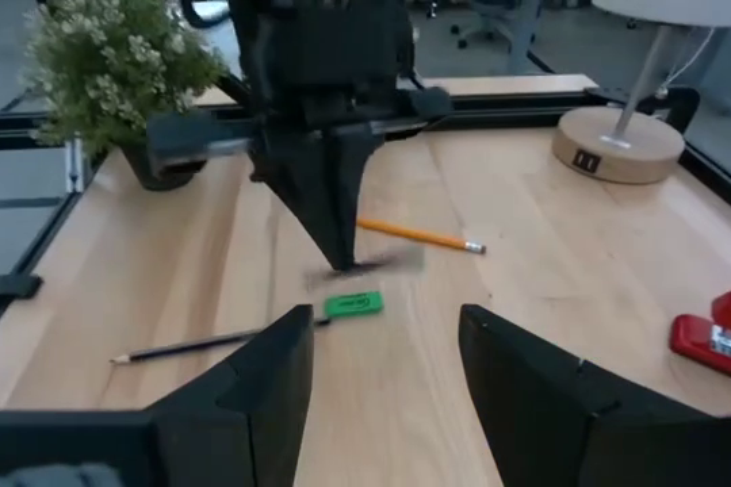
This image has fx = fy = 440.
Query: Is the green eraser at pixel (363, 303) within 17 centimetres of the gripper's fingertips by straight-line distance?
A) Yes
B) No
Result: B
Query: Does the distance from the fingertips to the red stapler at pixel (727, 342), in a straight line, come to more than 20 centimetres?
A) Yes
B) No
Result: A
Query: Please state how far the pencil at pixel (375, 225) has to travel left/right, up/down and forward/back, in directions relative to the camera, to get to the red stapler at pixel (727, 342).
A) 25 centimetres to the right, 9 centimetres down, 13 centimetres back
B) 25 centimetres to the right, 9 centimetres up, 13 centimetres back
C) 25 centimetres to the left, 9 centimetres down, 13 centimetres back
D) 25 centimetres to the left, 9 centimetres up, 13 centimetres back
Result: A
